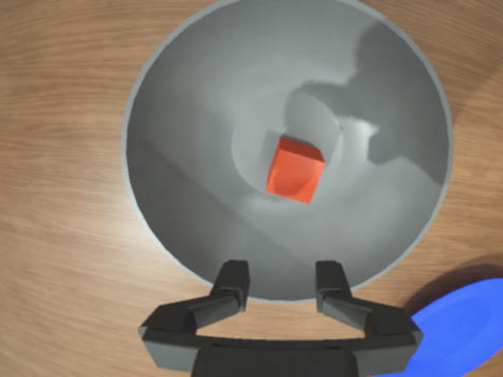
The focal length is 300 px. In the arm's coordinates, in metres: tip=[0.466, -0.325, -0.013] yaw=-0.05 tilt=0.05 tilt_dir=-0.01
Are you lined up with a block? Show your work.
Block: pixel (294, 171)
Spot straight below the gripper: (281, 202)
Gap right in the picture ≈ 0.007 m
Gap up in the picture ≈ 0.031 m
Picture right, in the arm's axes = (cos(yaw), sin(yaw)) = (cos(-0.05), sin(-0.05)) = (0.999, -0.050)
Picture up, in the arm's axes = (-sin(yaw), cos(yaw)) = (0.050, 0.999)
Move = gap right · picture right + gap up · picture up = 0.007 · (0.999, -0.050) + 0.031 · (0.050, 0.999) = (0.009, 0.031) m
New position = tip + move = (0.466, -0.325) + (0.009, 0.031) = (0.475, -0.294) m
Length of the move = √(0.009² + 0.031²) = 0.032 m
Lined up (within 0.02 m)? 0.032 ≥ 0.02, so no
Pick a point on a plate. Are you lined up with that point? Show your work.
Plate: pixel (466, 328)
Spot straight below the gripper: (281, 202)
Gap right in the picture ≈ 0.192 m
Gap up in the picture ≈ -0.159 m
Picture right, in the arm's axes = (cos(yaw), sin(yaw)) = (cos(-0.05), sin(-0.05)) = (0.999, -0.050)
Picture up, in the arm's axes = (-sin(yaw), cos(yaw)) = (0.050, 0.999)
Move = gap right · picture right + gap up · picture up = 0.192 · (0.999, -0.050) + (-0.159) · (0.050, 0.999) = (0.184, -0.168) m
New position = tip + move = (0.466, -0.325) + (0.184, -0.168) = (0.650, -0.493) m
Length of the move = √(0.184² + (-0.168)²) = 0.249 m
Lined up (within 0.02 m)? 0.249 ≥ 0.02, so no
